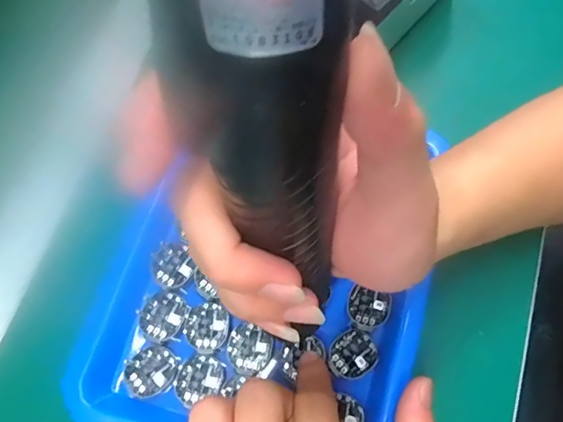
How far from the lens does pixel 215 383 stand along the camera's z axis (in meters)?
0.267

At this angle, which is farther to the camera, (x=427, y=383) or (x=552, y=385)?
(x=552, y=385)

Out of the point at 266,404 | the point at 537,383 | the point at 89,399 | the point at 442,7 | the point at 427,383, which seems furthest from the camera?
the point at 537,383

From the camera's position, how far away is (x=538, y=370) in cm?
41.7

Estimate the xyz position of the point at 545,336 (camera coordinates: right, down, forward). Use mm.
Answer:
(239, 114, 420)

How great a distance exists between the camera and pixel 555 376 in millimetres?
410

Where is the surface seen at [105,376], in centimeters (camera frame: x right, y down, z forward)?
(-9.7, 9.2, 27.0)

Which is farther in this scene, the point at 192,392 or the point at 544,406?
the point at 544,406

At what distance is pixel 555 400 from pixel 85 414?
1.235 feet

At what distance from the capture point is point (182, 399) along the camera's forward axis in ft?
0.862

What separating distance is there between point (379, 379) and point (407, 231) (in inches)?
5.83

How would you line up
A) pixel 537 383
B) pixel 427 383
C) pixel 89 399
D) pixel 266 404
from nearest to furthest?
pixel 266 404
pixel 427 383
pixel 89 399
pixel 537 383

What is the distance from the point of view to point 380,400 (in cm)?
25.7

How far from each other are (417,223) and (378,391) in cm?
15.0

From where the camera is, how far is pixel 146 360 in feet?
0.890

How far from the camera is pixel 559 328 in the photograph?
416 millimetres

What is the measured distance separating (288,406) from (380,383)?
0.067 meters

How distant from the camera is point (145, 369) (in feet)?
0.885

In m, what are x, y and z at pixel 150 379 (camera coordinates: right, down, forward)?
(-0.072, 0.093, 0.269)

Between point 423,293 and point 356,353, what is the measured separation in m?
0.051

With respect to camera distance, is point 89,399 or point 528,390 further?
point 528,390

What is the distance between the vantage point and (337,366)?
26.6 cm

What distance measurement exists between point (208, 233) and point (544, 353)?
0.394 m
